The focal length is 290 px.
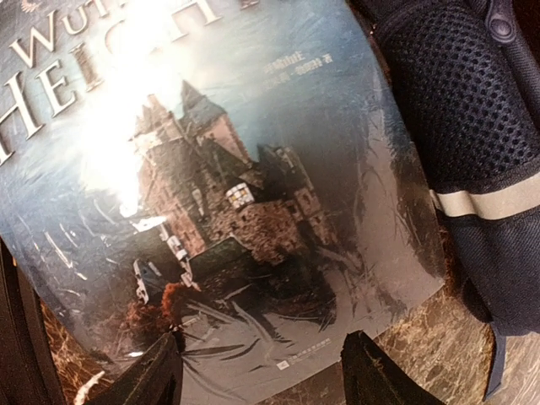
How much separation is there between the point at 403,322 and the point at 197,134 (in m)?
0.142

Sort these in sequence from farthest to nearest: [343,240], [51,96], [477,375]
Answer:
1. [477,375]
2. [343,240]
3. [51,96]

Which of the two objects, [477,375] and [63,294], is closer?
[63,294]

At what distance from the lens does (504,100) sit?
71mm

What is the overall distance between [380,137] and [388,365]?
7.3 cm

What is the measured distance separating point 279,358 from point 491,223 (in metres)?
0.099

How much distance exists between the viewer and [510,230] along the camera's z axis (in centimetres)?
8.4

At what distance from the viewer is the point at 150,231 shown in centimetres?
7.7

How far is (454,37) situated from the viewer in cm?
7.5

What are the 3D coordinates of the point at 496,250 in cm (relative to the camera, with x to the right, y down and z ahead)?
(9.9, 2.0, 9.4)

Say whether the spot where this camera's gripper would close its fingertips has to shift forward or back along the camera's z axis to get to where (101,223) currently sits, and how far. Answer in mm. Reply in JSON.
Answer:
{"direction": "back", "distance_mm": 19}

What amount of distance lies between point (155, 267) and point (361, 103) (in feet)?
0.264

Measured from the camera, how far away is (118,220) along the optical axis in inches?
2.96

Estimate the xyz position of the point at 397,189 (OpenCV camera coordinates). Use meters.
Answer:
(0.050, -0.005, 0.099)

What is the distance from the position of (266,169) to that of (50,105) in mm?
67

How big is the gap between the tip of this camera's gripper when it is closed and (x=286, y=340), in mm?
9

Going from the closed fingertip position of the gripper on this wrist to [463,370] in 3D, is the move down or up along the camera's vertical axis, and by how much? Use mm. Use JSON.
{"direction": "down", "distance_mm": 80}

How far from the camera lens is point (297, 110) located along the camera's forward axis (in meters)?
0.079

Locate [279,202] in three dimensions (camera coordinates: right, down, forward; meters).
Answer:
(0.005, 0.000, 0.084)

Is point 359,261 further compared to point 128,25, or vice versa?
point 359,261

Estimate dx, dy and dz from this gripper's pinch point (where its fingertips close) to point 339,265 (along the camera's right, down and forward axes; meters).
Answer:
(0.026, -0.031, 0.000)

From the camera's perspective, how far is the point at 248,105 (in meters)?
0.076

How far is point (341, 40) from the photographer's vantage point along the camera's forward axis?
81mm

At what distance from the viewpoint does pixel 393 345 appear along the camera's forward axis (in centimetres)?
13.9

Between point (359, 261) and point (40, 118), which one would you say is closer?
point (40, 118)

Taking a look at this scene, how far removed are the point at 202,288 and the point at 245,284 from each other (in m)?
0.013

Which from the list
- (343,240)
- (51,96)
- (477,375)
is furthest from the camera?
(477,375)
